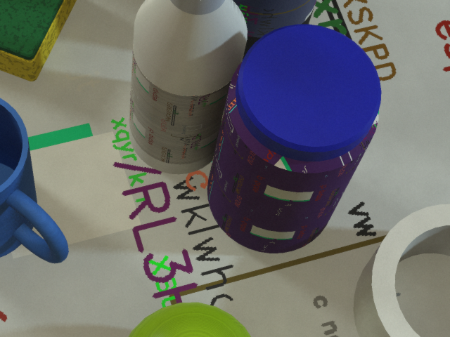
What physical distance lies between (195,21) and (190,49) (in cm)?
1.7

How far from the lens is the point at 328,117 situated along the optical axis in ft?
1.729

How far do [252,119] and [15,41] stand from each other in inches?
7.74

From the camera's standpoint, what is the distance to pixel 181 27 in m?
0.536

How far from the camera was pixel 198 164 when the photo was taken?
0.659 meters

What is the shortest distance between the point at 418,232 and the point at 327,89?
12.4 cm

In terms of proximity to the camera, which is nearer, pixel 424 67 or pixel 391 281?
pixel 391 281

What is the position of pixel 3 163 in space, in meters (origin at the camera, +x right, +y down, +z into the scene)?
(-0.132, -0.003, 0.649)

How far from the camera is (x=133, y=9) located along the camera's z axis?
0.709 m

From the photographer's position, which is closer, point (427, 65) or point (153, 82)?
point (153, 82)

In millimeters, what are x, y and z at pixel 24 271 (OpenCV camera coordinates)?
(-116, 60, 630)

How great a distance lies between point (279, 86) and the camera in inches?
20.91

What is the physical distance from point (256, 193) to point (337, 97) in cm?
7.4

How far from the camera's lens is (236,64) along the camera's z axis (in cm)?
56.5

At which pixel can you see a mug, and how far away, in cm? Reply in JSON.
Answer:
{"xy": [18, 198], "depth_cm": 56.5}

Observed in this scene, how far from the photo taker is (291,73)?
1.755 feet

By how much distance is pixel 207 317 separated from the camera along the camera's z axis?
22.15 inches
